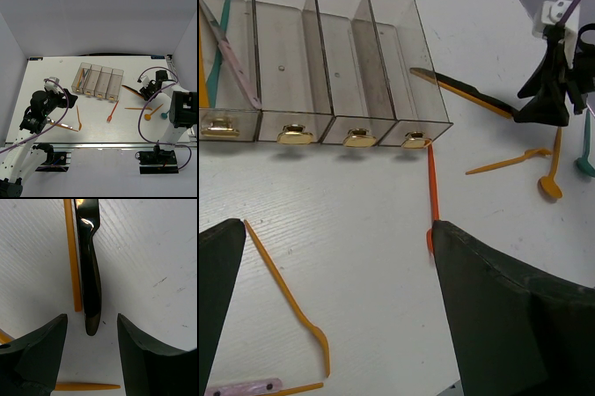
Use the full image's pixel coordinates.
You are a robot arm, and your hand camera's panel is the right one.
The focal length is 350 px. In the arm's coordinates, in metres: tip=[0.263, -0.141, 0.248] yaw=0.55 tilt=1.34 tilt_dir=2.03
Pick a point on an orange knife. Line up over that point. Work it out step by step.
Orange knife: pixel (285, 296)
Where the gripper would land: (262, 297)
Error right in the image ≈ 0.023 m
Error up in the image ≈ 0.003 m
Image right, in the arm's axes = (cos(yaw), sin(yaw)) = (cos(0.55), sin(0.55)) = (0.853, 0.523)
Image up, in the arm's axes = (-sin(yaw), cos(yaw)) = (-0.523, 0.853)
Move = error right × image right + error up × image up = 0.023 × (0.853, 0.523) + 0.003 × (-0.523, 0.853) = (0.018, 0.015) m
Goal = tip + move = (0.263, -0.141) + (0.018, 0.015) = (0.281, -0.126) m
Length of the move = √(0.018² + 0.015²) = 0.023 m
Lined up before the move (within 0.02 m)? 0.023 ≥ 0.02, so no
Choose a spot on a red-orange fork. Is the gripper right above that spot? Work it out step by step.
Red-orange fork: pixel (432, 186)
Where the gripper would land: (262, 297)
Error right in the image ≈ 0.206 m
Error up in the image ≈ 0.155 m
Image right, in the arm's axes = (cos(yaw), sin(yaw)) = (cos(0.55), sin(0.55)) = (0.853, 0.523)
Image up, in the arm's axes = (-sin(yaw), cos(yaw)) = (-0.523, 0.853)
Move = error right × image right + error up × image up = 0.206 × (0.853, 0.523) + 0.155 × (-0.523, 0.853) = (0.095, 0.240) m
Goal = tip + move = (0.263, -0.141) + (0.095, 0.240) = (0.358, 0.099) m
Length of the move = √(0.095² + 0.240²) = 0.258 m
Lined up (within 0.02 m)? 0.258 ≥ 0.02, so no
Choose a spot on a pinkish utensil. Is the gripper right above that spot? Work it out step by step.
Pinkish utensil: pixel (233, 62)
Where the gripper would land: (262, 297)
Error right in the image ≈ -0.067 m
Error up in the image ≈ 0.237 m
Image right, in the arm's axes = (cos(yaw), sin(yaw)) = (cos(0.55), sin(0.55)) = (0.853, 0.523)
Image up, in the arm's axes = (-sin(yaw), cos(yaw)) = (-0.523, 0.853)
Move = error right × image right + error up × image up = -0.067 × (0.853, 0.523) + 0.237 × (-0.523, 0.853) = (-0.181, 0.167) m
Goal = tip + move = (0.263, -0.141) + (-0.181, 0.167) = (0.082, 0.026) m
Length of the move = √((-0.181)² + 0.167²) = 0.246 m
Lined up (within 0.02 m)? 0.246 ≥ 0.02, so no
